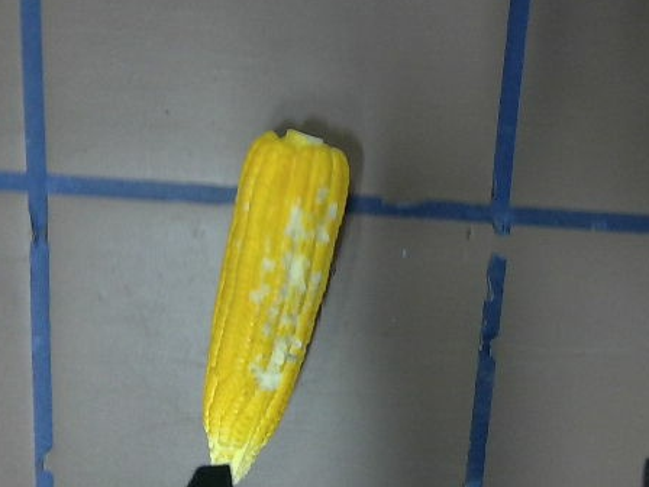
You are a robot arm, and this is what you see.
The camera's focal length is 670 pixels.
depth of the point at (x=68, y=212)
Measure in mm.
355 mm
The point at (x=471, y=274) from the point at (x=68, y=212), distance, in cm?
21.1 cm
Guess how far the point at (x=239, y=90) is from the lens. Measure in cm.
33.8 cm
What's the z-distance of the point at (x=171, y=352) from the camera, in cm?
36.9 cm
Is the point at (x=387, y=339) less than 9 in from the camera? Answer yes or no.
No
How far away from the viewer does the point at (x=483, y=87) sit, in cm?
33.1 cm
